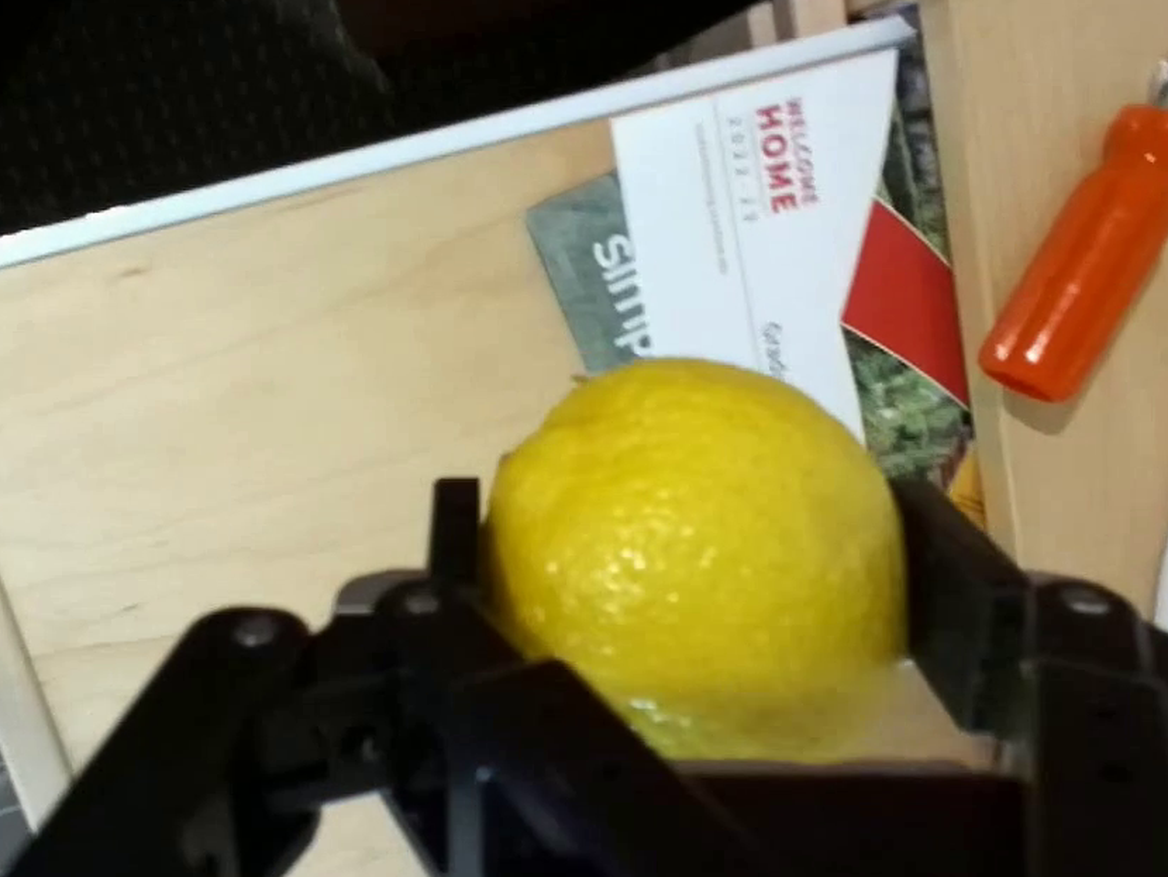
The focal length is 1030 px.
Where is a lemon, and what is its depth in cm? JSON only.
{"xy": [696, 556], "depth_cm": 13.6}
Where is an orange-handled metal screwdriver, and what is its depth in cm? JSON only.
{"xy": [1071, 299], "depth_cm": 30.1}
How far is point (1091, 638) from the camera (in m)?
0.12
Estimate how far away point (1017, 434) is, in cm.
33.5
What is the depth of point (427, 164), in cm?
33.8
